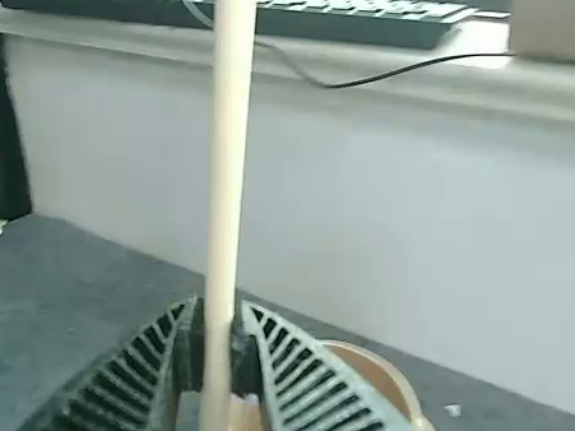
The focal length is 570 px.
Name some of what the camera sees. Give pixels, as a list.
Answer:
- chopstick [230,148]
- keyboard [260,5]
- paper cup [383,378]

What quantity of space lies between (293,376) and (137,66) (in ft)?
1.708

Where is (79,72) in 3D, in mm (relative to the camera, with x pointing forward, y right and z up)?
(611, -225, 155)

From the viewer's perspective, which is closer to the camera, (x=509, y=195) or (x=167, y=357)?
(x=167, y=357)

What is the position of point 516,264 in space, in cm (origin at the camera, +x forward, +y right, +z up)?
(45.0, 17.5, -3.7)

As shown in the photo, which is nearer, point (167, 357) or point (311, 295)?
point (167, 357)

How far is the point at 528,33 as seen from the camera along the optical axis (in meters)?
0.382

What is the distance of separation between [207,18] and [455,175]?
0.242 m

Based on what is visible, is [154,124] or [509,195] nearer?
[509,195]

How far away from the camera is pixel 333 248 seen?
53.1 centimetres

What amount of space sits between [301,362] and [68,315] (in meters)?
0.506

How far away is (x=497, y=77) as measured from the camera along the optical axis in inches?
15.33

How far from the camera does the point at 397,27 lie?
40.2 centimetres

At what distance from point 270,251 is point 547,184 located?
0.259 m

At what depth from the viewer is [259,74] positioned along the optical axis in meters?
0.497

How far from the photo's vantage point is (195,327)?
117 millimetres

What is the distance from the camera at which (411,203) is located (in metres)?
0.474

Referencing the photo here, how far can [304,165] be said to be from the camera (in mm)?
512
